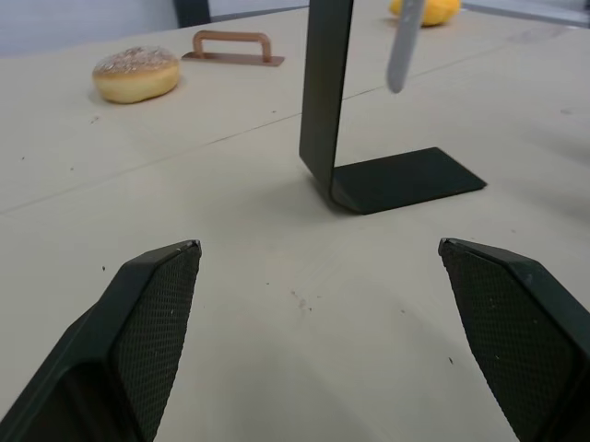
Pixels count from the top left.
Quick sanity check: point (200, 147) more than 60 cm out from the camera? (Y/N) N
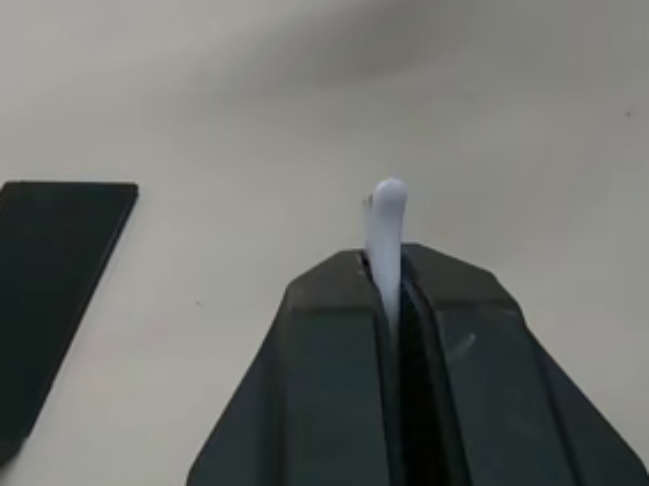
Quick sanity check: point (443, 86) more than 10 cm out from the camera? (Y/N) Y
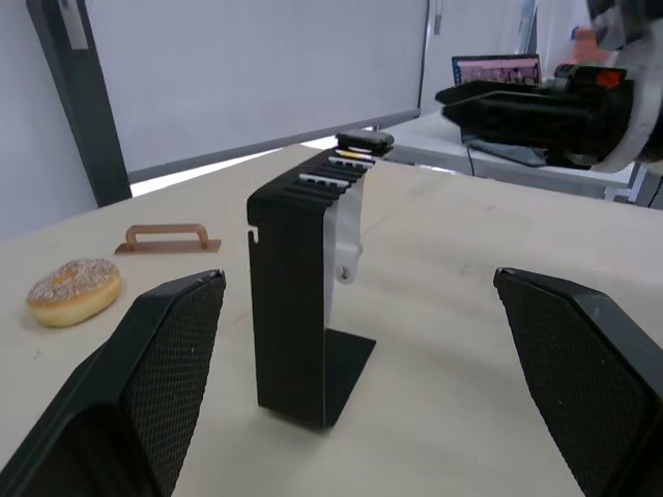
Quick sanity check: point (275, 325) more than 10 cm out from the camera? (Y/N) Y
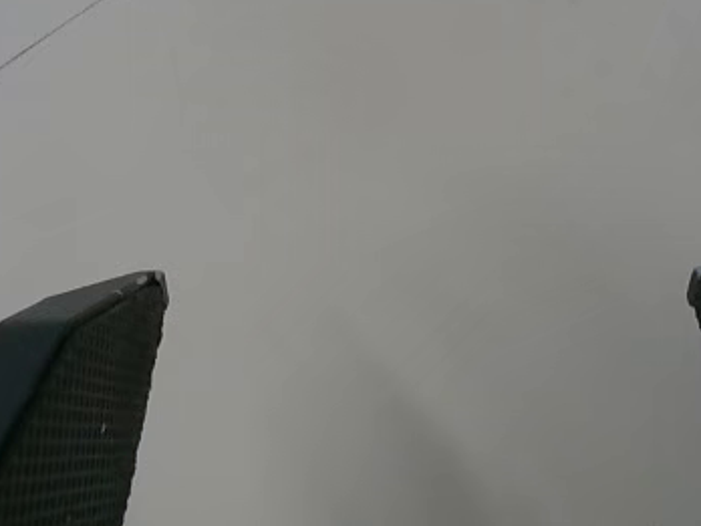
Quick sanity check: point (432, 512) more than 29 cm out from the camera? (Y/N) N
